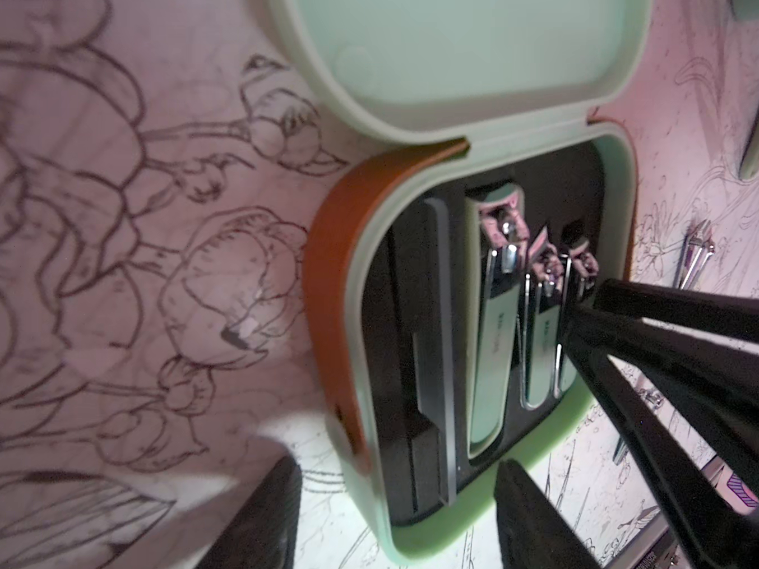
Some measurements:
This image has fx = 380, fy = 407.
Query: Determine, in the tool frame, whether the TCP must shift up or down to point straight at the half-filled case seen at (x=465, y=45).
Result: up
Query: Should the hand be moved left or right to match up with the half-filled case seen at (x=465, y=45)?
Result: right
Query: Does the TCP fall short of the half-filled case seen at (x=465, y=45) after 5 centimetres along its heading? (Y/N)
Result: N
